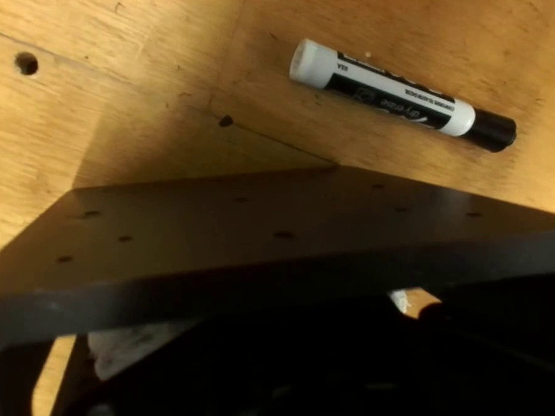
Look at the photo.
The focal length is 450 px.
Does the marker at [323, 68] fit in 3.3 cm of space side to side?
Yes.
